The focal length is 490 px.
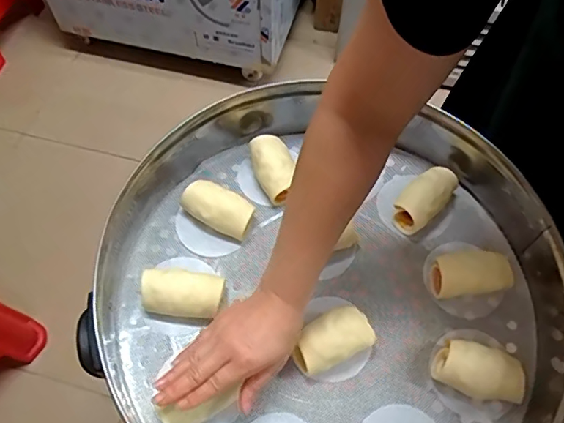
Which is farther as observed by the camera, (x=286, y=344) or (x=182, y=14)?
(x=182, y=14)

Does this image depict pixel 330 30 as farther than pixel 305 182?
Yes

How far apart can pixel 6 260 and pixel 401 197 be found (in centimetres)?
112.7

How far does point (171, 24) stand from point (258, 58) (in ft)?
0.838

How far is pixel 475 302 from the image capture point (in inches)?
23.42

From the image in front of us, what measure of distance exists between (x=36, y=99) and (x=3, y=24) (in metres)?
0.309

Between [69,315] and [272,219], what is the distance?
0.910 meters

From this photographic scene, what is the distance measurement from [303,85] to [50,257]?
1.022 metres

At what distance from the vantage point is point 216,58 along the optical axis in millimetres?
1433

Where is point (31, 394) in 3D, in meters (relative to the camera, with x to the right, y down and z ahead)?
(-0.584, 0.427, 1.135)

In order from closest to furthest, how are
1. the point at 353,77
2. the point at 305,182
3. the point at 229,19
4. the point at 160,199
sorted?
the point at 353,77, the point at 305,182, the point at 160,199, the point at 229,19

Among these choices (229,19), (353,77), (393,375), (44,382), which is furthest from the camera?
(229,19)

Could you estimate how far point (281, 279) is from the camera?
0.488 metres

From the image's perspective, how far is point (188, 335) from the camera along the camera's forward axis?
57.5 centimetres

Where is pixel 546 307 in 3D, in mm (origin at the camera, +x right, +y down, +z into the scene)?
(320, 116, 587)

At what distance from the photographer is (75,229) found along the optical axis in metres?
1.399

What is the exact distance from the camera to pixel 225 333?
485mm

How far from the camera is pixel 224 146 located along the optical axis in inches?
27.58

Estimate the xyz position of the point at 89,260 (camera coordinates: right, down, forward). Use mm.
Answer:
(-556, 141, 1404)

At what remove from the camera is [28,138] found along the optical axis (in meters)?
1.418

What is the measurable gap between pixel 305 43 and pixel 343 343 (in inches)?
49.95

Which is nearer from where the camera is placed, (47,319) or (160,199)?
(160,199)

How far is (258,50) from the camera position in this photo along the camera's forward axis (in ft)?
4.484
